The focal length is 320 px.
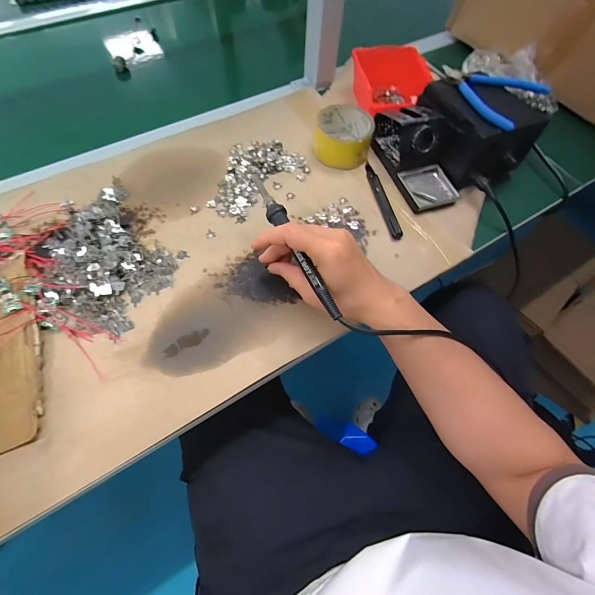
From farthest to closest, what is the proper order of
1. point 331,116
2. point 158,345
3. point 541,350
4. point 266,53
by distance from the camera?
point 541,350 > point 266,53 > point 331,116 > point 158,345

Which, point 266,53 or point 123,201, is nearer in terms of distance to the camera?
point 123,201

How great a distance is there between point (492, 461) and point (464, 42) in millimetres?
768

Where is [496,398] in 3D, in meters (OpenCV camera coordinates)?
(0.199, 0.100, 0.316)

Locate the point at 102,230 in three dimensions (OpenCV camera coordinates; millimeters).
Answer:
(-243, -83, 396)

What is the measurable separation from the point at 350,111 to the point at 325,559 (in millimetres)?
599

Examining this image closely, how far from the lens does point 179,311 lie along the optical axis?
14.89 inches

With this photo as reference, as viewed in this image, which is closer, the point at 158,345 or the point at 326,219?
the point at 158,345

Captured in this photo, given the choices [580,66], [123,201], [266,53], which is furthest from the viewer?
[266,53]

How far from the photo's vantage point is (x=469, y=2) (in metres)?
0.60

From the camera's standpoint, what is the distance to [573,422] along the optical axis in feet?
3.57

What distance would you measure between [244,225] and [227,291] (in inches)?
4.05

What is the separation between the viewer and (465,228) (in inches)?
17.35

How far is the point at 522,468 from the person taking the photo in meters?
0.31

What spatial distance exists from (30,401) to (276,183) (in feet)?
1.29

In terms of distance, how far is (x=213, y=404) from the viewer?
0.34 m

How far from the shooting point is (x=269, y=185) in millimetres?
466

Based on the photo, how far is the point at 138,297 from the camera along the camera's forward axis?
382 millimetres

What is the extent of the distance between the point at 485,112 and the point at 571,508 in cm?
44.8

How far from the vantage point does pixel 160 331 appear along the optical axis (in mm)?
367

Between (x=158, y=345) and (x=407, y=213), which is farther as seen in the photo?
(x=407, y=213)

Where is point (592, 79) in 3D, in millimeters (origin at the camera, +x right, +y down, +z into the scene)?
(648, -478, 698)

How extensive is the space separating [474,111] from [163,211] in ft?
1.46
